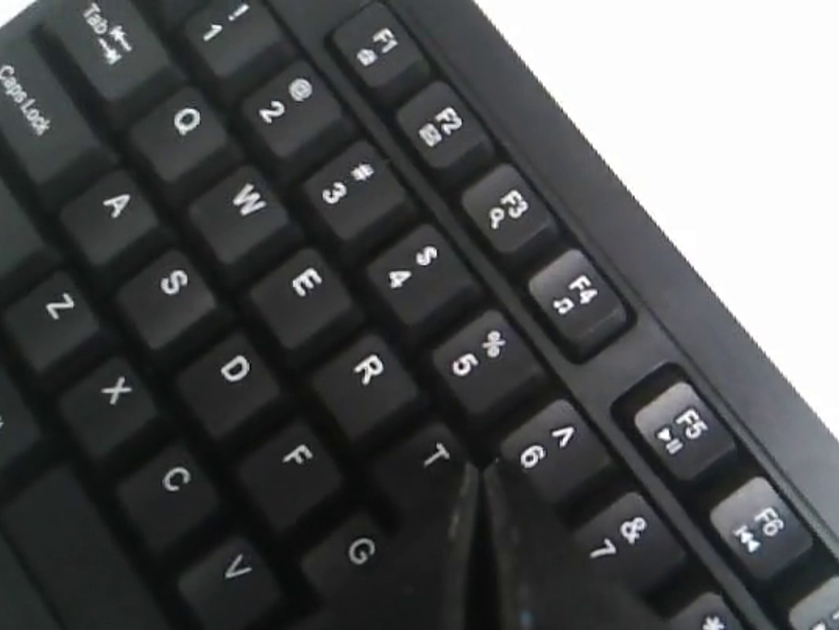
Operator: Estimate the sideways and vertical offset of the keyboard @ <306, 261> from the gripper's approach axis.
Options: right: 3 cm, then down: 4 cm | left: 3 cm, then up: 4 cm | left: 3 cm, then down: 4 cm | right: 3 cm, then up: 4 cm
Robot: left: 3 cm, then up: 4 cm
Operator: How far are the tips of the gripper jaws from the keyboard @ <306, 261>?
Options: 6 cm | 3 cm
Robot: 6 cm
